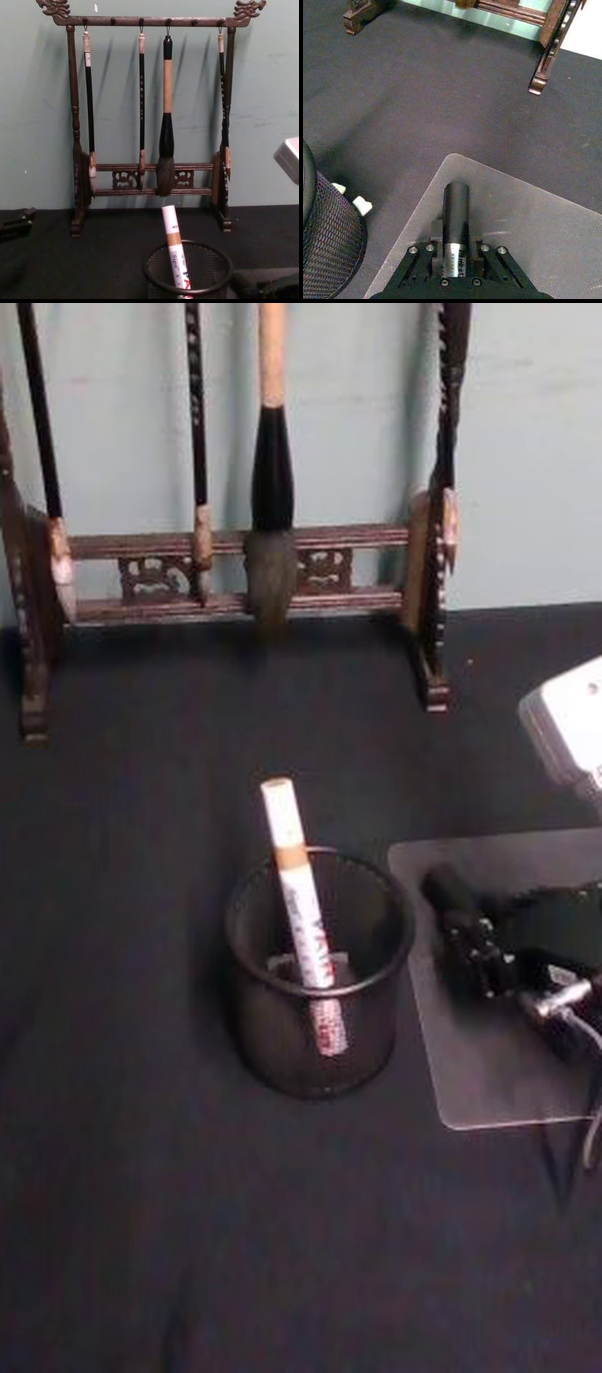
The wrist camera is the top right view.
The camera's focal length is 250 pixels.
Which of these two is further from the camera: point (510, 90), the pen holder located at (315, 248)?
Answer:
point (510, 90)
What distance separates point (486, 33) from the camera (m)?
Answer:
0.335
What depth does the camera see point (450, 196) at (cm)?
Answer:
16.9
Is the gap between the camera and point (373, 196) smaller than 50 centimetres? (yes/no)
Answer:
Yes.
